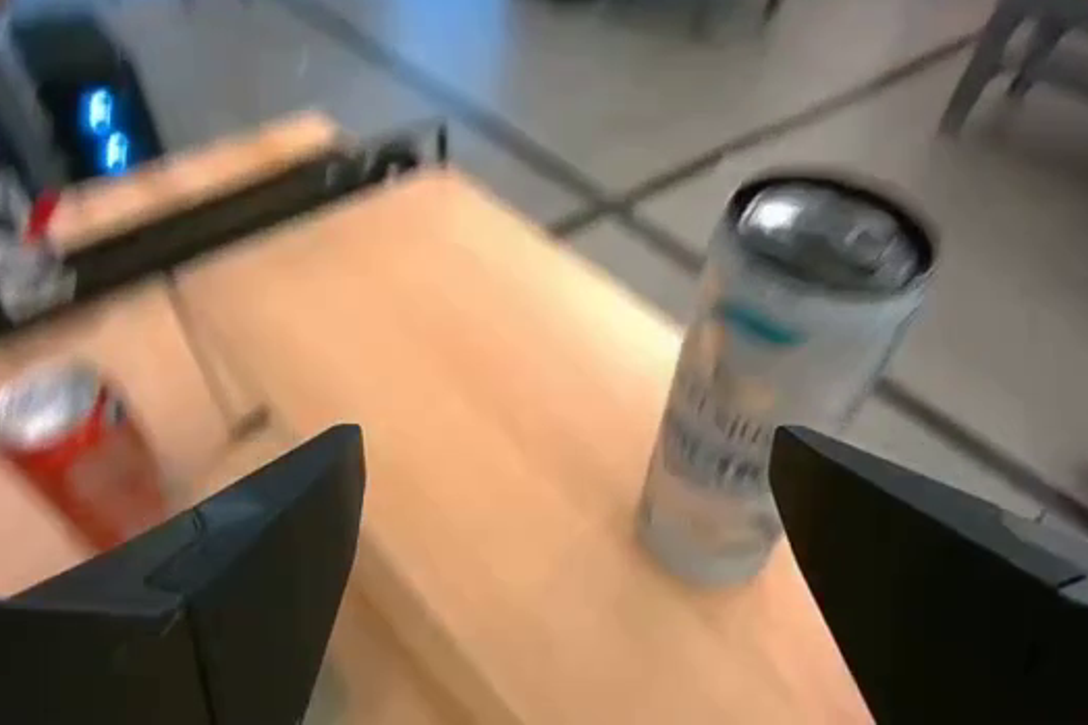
A person stands opposite the camera, facing it. Is 'reach left from the red can at (65, 435)' the right advice for getting the silver can at (823, 250)?
(1) no (2) yes
2
If the camera rolled a full turn around its lens axis, which side of the image would the red can at (65, 435) be on, left or right?
(1) right (2) left
2
Reading the photo row by row from the bottom, which of the silver can at (823, 250) or the red can at (65, 435) would you reach first?
(1) the silver can (2) the red can
2
Suppose a toy car drives from the silver can at (823, 250) straight to the photo's left side. Does it have to cross the middle of the photo?
(1) no (2) yes
2
